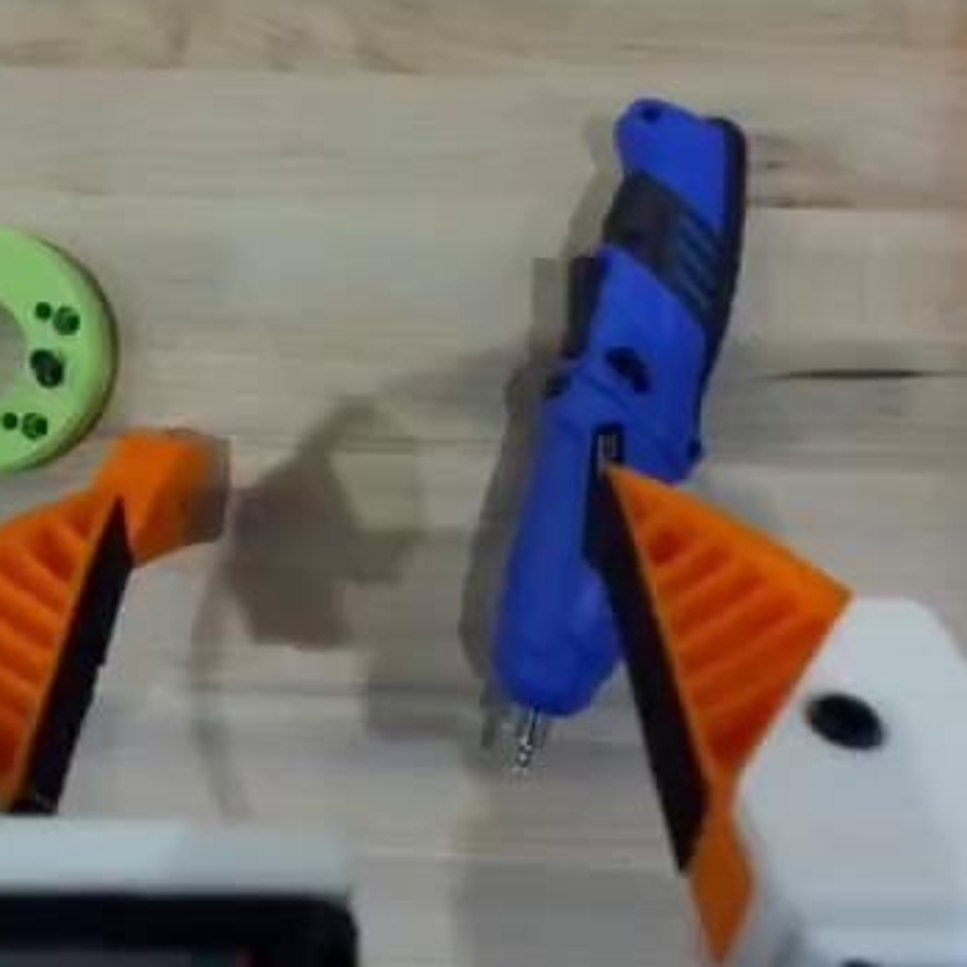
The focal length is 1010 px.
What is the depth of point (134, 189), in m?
0.372
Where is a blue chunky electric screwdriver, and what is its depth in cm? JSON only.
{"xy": [652, 286], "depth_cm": 32.7}
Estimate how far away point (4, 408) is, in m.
0.355
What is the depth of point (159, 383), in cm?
37.2
